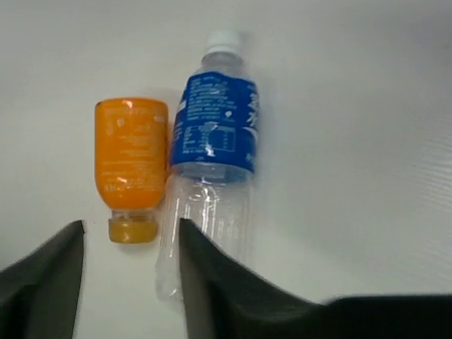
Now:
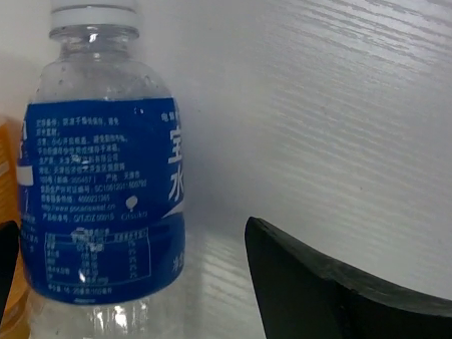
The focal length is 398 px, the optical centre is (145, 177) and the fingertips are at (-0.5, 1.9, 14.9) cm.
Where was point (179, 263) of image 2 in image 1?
[250, 159]
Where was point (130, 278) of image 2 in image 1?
[223, 148]
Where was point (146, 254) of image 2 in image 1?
[232, 139]
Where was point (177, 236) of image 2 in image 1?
[250, 143]
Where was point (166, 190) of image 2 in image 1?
[246, 116]
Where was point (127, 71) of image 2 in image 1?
[234, 69]
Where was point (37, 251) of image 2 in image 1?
[180, 137]
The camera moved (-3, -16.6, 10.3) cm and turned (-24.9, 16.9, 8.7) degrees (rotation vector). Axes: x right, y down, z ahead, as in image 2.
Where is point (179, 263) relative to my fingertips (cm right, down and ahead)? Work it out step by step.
In image 1: (250, 159)
Lens distortion: small
With the camera's turn undone = (250, 159) rotated by (24.9, -16.9, -8.7) degrees = (116, -35)
Parallax in y = -35 - 263 = -298 px
Pixels from centre = -35 - 177 = -212 px
Depth = (focal length · move down - pixels from centre · move ahead) / parallax = (398 · (-16.6) - (-212) · 10.3) / (-298) = (-6606.8 - (-2183.6)) / (-298) = -4423.2 / (-298) = 14.8 cm
Right of the camera = (x - centre x) · depth / focal length = (179 - 145) · 14.8 / 398 = 1.3 cm
Down from the camera = (y - centre y) · depth / focal length = (263 - 177) · 14.8 / 398 = 3.2 cm
From the fingertips = (right, down, depth) - fingertips = (1.3, 3.2, 14.8) - (-0.5, 1.9, 14.9) = (1.8, 1.3, -0.1) cm
Would closing now pinch that exact spot? yes
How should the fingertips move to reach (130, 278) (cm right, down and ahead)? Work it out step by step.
In image 1: (223, 148)
Lens distortion: small
With the camera's turn undone = (223, 148) rotated by (24.9, -16.9, -8.7) degrees = (85, -47)
Parallax in y = -47 - 278 = -325 px
Pixels from centre = -47 - 177 = -224 px
Depth = (focal length · move down - pixels from centre · move ahead) / parallax = (398 · (-16.6) - (-224) · 10.3) / (-325) = (-6606.8 - (-2307.2)) / (-325) = -4299.6 / (-325) = 13.2 cm
Right of the camera = (x - centre x) · depth / focal length = (130 - 145) · 13.2 / 398 = -0.5 cm
Down from the camera = (y - centre y) · depth / focal length = (278 - 177) · 13.2 / 398 = 3.3 cm
From the fingertips = (right, down, depth) - fingertips = (-0.5, 3.3, 13.2) - (-0.5, 1.9, 14.9) = (0.0, 1.4, -1.7) cm
Would closing now pinch that exact spot? yes
